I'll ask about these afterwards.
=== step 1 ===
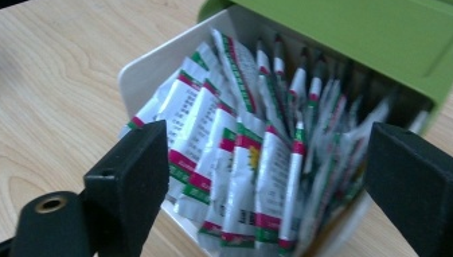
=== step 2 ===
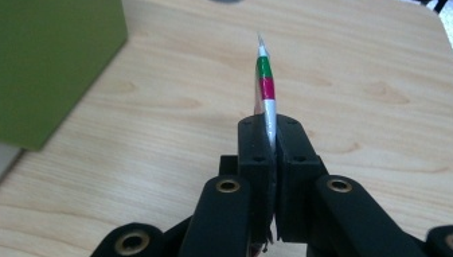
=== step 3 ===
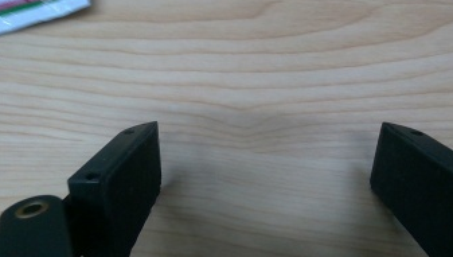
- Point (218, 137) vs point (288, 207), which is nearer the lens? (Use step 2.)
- Point (288, 207).
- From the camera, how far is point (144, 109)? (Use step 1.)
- 17.0 centimeters.
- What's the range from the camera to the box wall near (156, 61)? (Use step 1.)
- 17.1 centimeters.
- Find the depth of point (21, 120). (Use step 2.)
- 15.7 centimeters.
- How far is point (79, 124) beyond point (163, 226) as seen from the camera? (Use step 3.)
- 2.1 centimeters.
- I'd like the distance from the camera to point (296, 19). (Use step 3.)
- 14.2 centimeters.
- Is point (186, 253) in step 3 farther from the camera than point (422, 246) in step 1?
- Yep.
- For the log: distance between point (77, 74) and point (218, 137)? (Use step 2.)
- 10.0 centimeters.
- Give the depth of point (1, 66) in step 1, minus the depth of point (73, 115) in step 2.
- 13.3 centimeters.
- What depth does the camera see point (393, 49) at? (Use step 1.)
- 15.6 centimeters.
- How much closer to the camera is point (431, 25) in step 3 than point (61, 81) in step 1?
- 18.0 centimeters.
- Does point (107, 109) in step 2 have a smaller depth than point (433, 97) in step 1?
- Nope.
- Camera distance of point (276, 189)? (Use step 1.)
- 15.4 centimeters.
